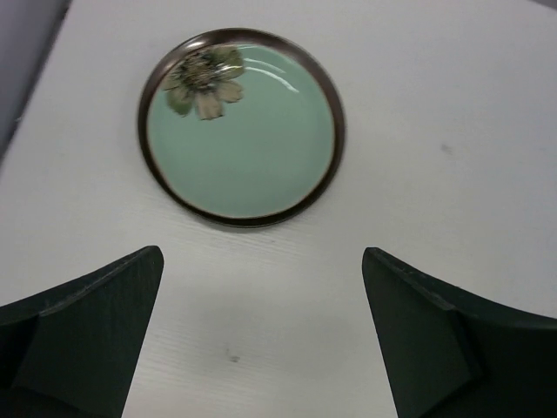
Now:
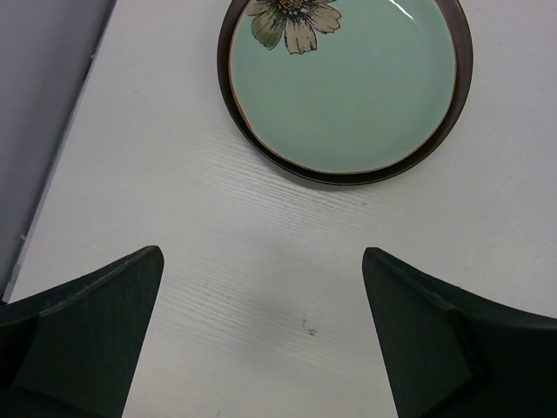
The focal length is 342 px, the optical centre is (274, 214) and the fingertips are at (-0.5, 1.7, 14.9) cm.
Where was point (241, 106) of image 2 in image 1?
[159, 165]
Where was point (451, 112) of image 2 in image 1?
[333, 163]
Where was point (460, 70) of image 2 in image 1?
[339, 131]
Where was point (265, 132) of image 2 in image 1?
[182, 187]
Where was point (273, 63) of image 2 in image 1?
[187, 128]
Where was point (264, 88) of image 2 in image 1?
[179, 149]
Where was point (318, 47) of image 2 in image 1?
[224, 114]
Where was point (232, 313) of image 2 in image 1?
[161, 349]
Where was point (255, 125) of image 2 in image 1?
[172, 181]
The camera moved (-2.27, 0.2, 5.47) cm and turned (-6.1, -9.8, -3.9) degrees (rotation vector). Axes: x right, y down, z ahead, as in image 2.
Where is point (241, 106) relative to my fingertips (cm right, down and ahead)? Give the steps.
Match in image 1: (159, 165)
Lens distortion: small
Corrected for the turn = (159, 165) rotated by (6.1, 9.8, 3.9) degrees = (224, 124)
Shift in y = 124 − 106 = 18 px
Pixels from centre = 124 − 214 = -90 px
Depth = (focal length × move down − pixels from centre × move ahead) / shift = (342 × 0.2 − (-90) × 5.47) / 18 = (68.4 − (-492.3)) / 18 = 560.7 / 18 = 31.2 cm
Right of the camera = (x − centre x) × depth / focal length = (241 − 274) × 31.2 / 342 = -3.0 cm
Down from the camera = (y − centre y) × depth / focal length = (106 − 214) × 31.2 / 342 = -9.9 cm
From the fingertips = (right, down, depth) − fingertips = (-3.0, -9.9, 31.2) − (-0.5, 1.7, 14.9) = (-2.5, -11.6, 16.3) cm
Between the fingers? no
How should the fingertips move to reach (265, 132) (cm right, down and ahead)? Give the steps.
Match in image 1: (182, 187)
Lens distortion: small
Corrected for the turn = (182, 187) rotated by (6.1, 9.8, 3.9) degrees = (245, 147)
Shift in x = 245 − 265 = -20 px
Pixels from centre = 245 − 274 = -29 px
Depth = (focal length × move right − pixels from centre × move ahead) / shift = (342 × (-2.27) − (-29) × 5.47) / (-20) = (-776.34 − (-158.63)) / (-20) = -617.71 / (-20) = 30.9 cm
Right of the camera = (x − centre x) × depth / focal length = (265 − 274) × 30.9 / 342 = -0.8 cm
Down from the camera = (y − centre y) × depth / focal length = (132 − 214) × 30.9 / 342 = -7.4 cm
From the fingertips = (right, down, depth) − fingertips = (-0.8, -7.4, 30.9) − (-0.5, 1.7, 14.9) = (-0.3, -9.1, 16.0) cm
Between the fingers? no
